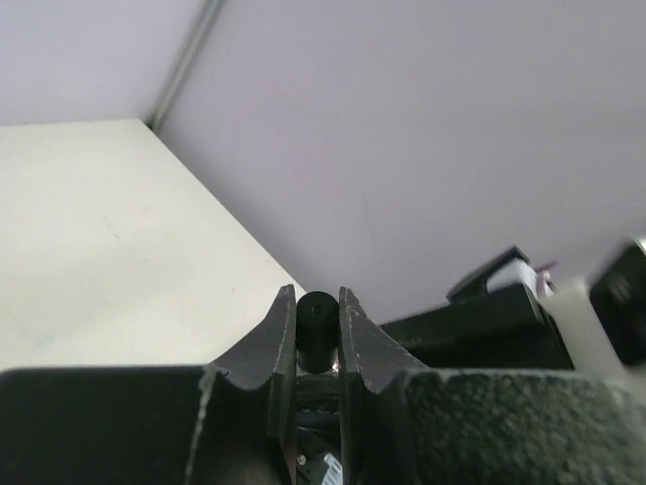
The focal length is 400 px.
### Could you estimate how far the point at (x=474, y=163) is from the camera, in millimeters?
758 millimeters

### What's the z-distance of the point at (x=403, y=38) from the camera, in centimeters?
73.8 centimeters

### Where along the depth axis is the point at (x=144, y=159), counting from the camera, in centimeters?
88.0 centimeters

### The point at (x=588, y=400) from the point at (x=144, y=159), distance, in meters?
0.972 meters

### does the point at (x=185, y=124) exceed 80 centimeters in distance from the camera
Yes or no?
Yes

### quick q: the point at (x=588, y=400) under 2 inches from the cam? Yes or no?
Yes

